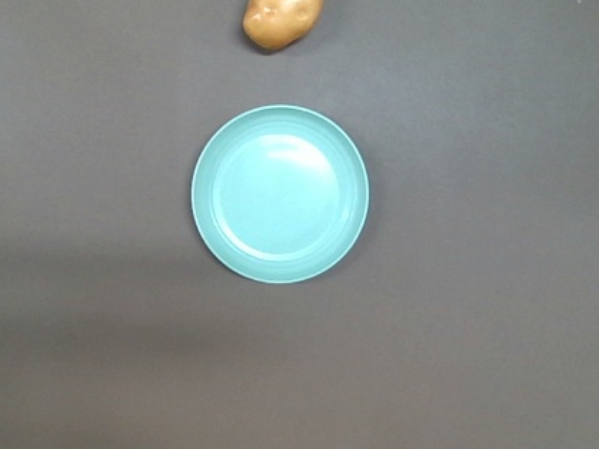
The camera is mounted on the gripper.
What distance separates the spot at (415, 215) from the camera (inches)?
About 25.9 inches from the camera.

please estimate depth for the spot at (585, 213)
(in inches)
It's about 26.4 inches away.

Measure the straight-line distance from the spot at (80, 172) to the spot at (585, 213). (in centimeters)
Around 58.9 centimeters.

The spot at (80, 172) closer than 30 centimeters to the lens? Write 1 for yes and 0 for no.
0

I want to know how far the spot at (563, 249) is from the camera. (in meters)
Its depth is about 0.675 meters.

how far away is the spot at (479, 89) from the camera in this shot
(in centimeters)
The spot at (479, 89) sits about 64.9 centimeters away.

